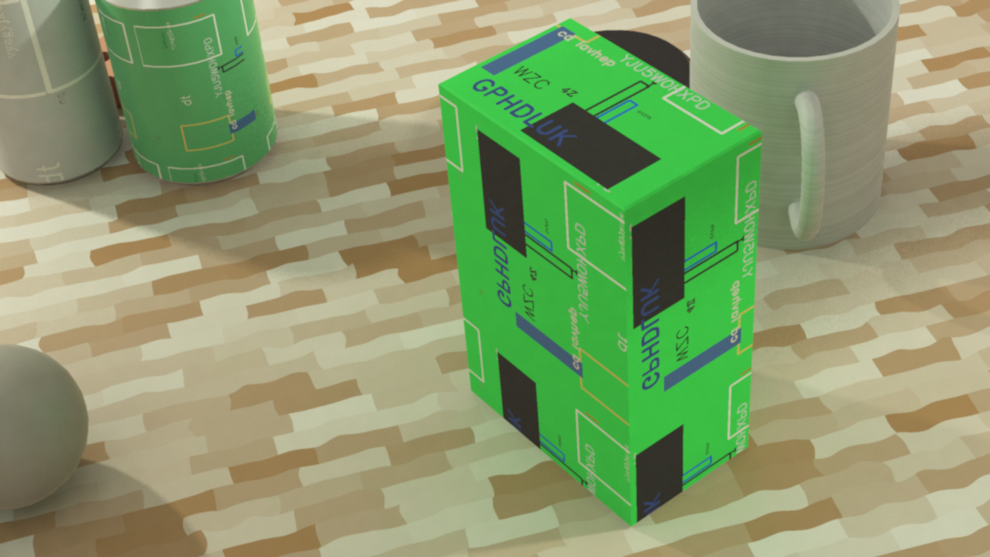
More than 40 centimetres between the camera and the mug at pixel 804,104? Answer in JSON.
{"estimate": true}
How far does the box at pixel 605,261 lie from the point of view of this shot (centimetres)? Answer in JSON.
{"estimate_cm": 58.5}
What's the distance to the spot at 587,406 from the camera position (centimetres)? Answer in JSON.
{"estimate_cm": 64.6}
Please determine how far apart the spot at 587,406 and the box at pixel 605,261 are. Use centimetres. Answer in JSON.
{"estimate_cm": 8.2}
Any idea how far the spot at 143,371 is from the mug at pixel 804,104 (centimetres)? Answer in JSON.
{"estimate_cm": 31.1}
Does the spot at 701,210 or the spot at 143,371 sit farther from the camera? Answer in JSON.
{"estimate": "spot at 143,371"}
Which of these two is further from the camera: the spot at 578,268, the spot at 167,30? Answer in JSON.
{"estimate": "spot at 167,30"}
